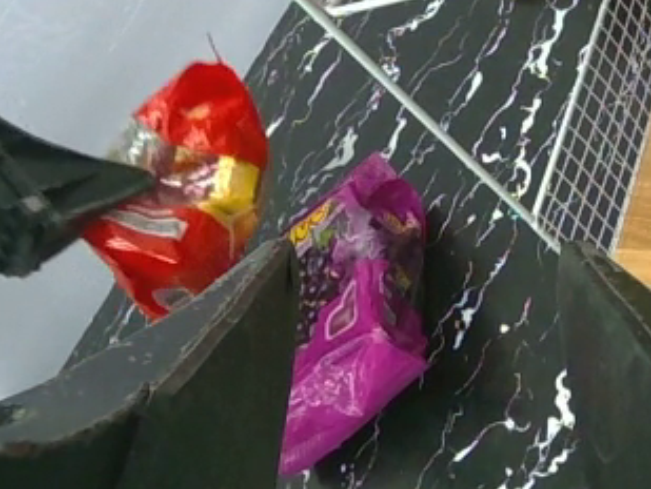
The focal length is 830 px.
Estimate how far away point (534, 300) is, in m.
0.482
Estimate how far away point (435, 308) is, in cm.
52.7
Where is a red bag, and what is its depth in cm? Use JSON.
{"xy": [171, 241], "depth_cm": 49.0}
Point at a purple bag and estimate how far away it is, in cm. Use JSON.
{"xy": [363, 241], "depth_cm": 50.3}
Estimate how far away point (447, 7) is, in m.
0.709
